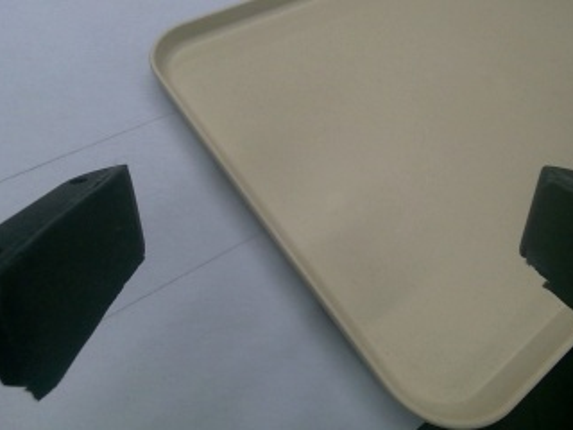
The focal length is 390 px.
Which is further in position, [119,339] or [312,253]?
[312,253]

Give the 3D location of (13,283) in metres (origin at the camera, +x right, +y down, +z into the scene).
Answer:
(-0.038, 0.010, 0.056)

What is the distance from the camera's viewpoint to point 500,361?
6.59 inches

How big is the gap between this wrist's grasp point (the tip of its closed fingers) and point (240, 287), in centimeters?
8.5

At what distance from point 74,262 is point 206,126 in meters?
0.159

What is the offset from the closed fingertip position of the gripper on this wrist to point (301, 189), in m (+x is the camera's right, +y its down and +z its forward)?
(-0.002, -0.009, 0.095)

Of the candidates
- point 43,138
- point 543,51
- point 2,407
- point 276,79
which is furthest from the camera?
point 543,51

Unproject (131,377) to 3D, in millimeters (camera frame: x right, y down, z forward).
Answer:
(-62, 65, 158)

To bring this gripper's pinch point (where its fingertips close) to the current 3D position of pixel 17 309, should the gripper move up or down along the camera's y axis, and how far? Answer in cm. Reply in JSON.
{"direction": "down", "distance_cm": 1.8}

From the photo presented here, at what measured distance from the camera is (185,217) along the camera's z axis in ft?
0.628

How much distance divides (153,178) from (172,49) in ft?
0.293

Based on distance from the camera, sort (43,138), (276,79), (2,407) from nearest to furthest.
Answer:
(2,407) < (43,138) < (276,79)

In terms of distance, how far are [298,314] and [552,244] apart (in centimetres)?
11.5

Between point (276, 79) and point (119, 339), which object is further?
point (276, 79)

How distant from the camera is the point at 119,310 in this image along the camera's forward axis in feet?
0.555

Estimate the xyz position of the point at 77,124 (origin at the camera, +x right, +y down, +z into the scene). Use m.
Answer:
(-0.112, -0.048, 0.213)

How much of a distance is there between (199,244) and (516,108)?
209 mm

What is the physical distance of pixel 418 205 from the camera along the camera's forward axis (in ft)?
0.662

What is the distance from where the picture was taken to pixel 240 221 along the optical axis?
192 millimetres

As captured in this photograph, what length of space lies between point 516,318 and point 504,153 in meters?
0.097

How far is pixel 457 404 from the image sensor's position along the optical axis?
158mm

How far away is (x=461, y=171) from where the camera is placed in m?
0.213

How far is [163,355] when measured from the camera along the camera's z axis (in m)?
0.162

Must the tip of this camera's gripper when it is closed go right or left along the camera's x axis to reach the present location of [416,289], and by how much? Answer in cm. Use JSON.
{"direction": "right", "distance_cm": 5.2}

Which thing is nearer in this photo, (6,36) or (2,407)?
(2,407)

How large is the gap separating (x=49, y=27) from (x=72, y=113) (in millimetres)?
73

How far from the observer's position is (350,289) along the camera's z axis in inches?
7.04
